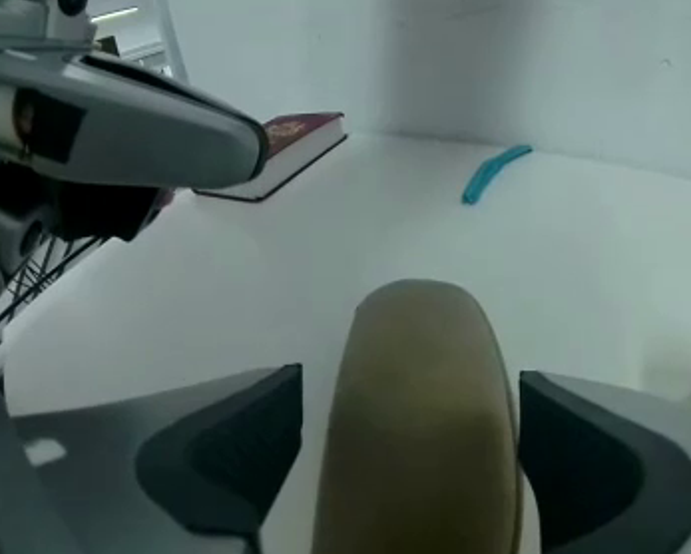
nearer of the point at (277, 216) and the point at (498, 216): the point at (498, 216)
viewer distance to the point at (558, 232): 22.0 cm
spatial distance the point at (277, 216) to the point at (243, 274): 8.9 cm
the point at (672, 204) depth value: 19.5 cm
